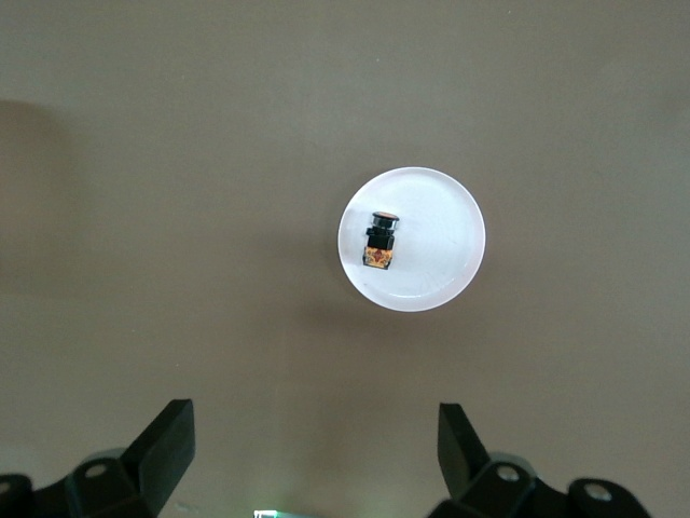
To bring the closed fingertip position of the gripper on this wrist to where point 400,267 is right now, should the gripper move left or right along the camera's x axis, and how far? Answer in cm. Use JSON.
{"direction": "right", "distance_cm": 8.0}

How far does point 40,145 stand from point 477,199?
0.572 m

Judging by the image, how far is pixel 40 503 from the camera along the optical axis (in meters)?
0.101

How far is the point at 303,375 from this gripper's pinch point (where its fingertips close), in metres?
0.446

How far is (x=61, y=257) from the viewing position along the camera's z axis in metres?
0.573

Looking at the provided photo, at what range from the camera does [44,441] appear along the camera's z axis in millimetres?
639

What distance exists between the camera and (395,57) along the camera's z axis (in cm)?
49.9

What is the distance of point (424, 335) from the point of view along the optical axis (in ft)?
1.880

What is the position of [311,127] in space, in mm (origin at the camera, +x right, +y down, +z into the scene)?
(-46, -166, 521)

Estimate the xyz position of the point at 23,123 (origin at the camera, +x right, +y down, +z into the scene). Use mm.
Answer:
(-421, -178, 536)

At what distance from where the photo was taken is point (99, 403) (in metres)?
0.620

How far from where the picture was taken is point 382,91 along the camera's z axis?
0.508m

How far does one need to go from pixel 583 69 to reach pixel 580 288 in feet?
0.891

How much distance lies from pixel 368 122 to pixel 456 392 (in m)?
0.387

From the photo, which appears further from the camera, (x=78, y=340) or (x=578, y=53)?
(x=78, y=340)

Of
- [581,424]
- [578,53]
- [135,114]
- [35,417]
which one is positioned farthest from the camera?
[35,417]

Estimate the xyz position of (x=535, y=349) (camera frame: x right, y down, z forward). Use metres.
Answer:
(0.257, 0.121, 0.569)

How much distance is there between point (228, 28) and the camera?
50.1 centimetres

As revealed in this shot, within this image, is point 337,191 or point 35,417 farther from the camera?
point 35,417

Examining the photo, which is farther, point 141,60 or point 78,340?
point 78,340

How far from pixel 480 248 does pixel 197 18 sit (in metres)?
0.446

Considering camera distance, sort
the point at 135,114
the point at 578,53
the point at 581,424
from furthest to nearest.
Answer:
the point at 581,424
the point at 135,114
the point at 578,53

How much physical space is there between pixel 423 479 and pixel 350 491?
111 millimetres

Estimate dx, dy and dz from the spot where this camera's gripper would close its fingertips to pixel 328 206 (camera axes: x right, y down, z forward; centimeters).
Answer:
(-1.4, -13.0, 37.7)

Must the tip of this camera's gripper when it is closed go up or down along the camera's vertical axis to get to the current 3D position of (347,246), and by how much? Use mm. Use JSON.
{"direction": "up", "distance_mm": 78}

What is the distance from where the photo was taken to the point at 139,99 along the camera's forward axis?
52.3cm

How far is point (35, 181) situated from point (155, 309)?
230 mm
